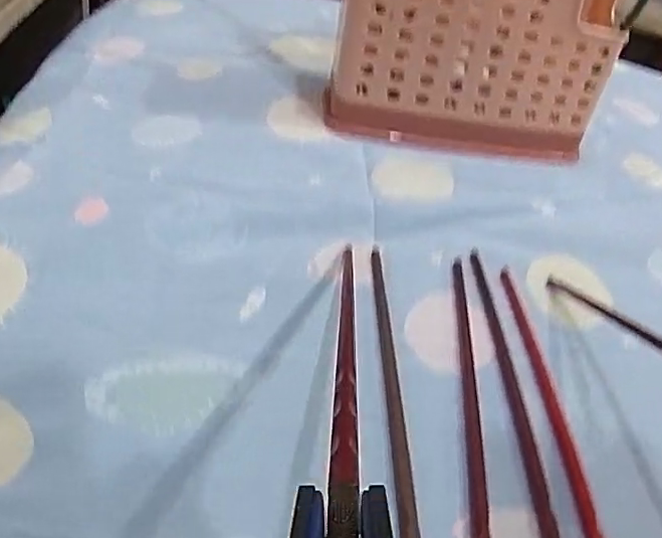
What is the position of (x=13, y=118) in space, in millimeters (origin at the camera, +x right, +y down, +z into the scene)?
(-221, -111, 385)

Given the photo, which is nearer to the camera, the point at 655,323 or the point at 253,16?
the point at 655,323

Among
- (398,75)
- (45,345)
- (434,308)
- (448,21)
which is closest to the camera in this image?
(45,345)

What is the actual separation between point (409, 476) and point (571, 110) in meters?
0.286

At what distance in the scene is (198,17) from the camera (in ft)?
1.719

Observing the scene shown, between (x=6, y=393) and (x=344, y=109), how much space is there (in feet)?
0.884

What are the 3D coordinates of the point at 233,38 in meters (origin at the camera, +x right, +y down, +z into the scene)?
(-0.081, -0.195, 0.492)

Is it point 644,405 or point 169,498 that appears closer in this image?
point 169,498

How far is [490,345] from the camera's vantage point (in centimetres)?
29.3

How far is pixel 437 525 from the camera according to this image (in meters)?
0.225

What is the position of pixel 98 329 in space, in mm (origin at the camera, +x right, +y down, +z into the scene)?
(-107, 26, 271)

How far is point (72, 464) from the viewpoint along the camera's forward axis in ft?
0.735

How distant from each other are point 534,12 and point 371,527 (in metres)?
0.342

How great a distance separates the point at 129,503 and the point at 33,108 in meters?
0.304

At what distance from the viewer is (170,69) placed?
44.4 centimetres

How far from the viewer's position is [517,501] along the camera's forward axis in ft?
0.774

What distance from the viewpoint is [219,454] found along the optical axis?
237mm

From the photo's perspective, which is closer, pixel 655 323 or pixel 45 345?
pixel 45 345

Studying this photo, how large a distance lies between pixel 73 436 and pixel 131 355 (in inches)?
1.83

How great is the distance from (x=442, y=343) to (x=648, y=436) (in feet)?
0.374

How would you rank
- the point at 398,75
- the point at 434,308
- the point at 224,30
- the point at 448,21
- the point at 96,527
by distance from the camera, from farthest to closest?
1. the point at 224,30
2. the point at 398,75
3. the point at 448,21
4. the point at 434,308
5. the point at 96,527

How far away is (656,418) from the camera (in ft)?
0.898

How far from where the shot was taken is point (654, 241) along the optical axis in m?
0.373
